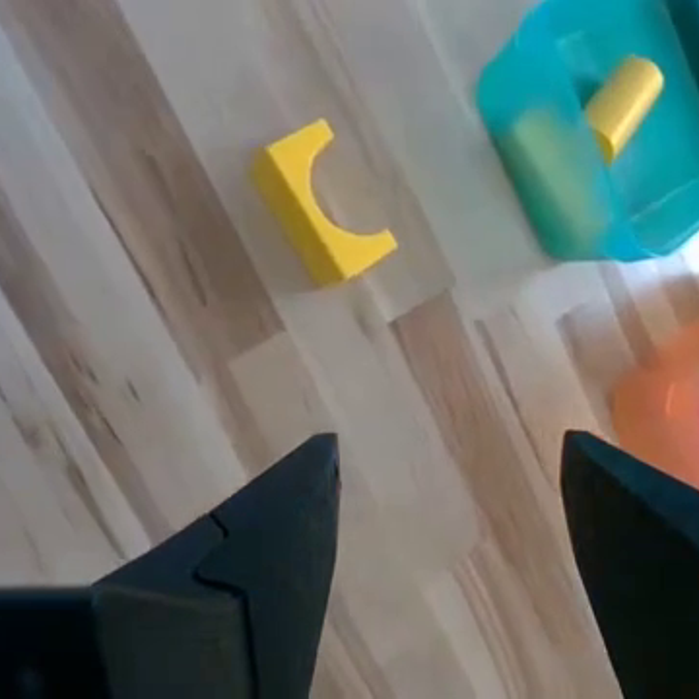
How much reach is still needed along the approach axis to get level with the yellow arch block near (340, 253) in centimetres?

15.6 cm forward.

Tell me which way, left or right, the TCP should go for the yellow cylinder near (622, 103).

Right, I think.

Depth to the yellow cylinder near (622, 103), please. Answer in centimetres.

Around 33.1 cm.

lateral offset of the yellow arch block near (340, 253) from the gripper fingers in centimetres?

From here, 3.5 cm left.

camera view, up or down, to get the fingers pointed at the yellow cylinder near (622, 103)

Up from the camera's view.

